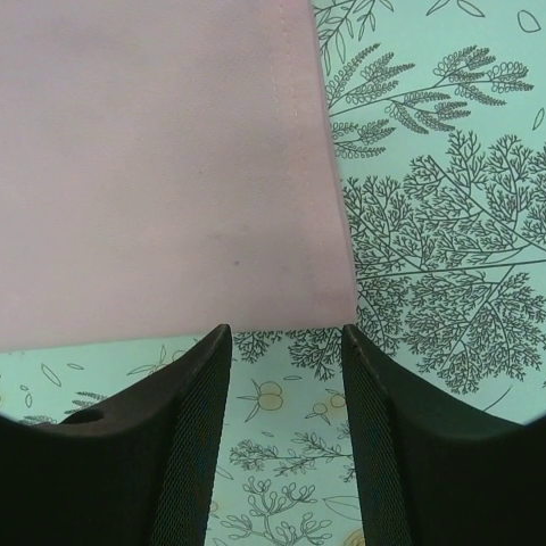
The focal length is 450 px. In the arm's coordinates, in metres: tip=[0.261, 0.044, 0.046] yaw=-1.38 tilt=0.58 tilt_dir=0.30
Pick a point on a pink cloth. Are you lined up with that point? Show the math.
Pink cloth: pixel (131, 170)
Spot straight below the gripper: (292, 298)
Offset right in the picture ≈ -0.062 m
Offset up in the picture ≈ 0.052 m
Picture right, in the arm's axes = (cos(yaw), sin(yaw)) = (cos(-1.38), sin(-1.38)) = (0.190, -0.982)
Picture up, in the arm's axes = (-sin(yaw), cos(yaw)) = (0.982, 0.190)
Move = offset right × picture right + offset up × picture up = -0.062 × (0.190, -0.982) + 0.052 × (0.982, 0.190) = (0.039, 0.071) m
Goal = tip + move = (0.261, 0.044) + (0.039, 0.071) = (0.300, 0.115) m
Length of the move = √(0.039² + 0.071²) = 0.081 m
Lined up (within 0.02 m)? 0.081 ≥ 0.02, so no
